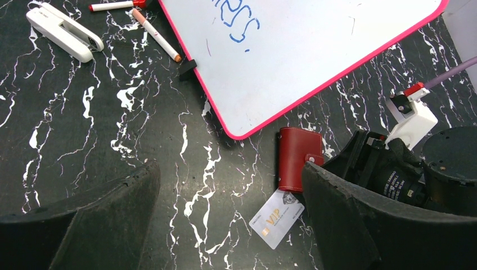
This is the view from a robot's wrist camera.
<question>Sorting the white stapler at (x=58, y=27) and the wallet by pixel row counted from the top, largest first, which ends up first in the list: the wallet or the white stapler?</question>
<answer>the wallet</answer>
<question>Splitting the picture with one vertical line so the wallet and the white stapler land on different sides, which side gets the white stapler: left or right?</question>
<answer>left</answer>
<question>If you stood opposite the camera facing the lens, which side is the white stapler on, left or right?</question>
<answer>right</answer>
